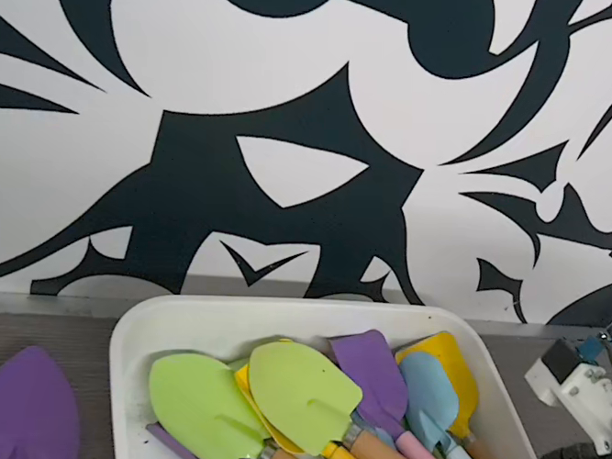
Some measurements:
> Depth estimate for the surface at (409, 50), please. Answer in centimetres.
About 48.9 cm.
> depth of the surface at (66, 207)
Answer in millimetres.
About 515 mm.
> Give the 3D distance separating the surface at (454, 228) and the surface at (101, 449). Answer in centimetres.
About 39.0 cm.
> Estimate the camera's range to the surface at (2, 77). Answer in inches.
About 17.3 in.
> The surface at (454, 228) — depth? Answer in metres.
About 0.646 m.
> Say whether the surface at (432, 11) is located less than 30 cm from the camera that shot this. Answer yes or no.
No.
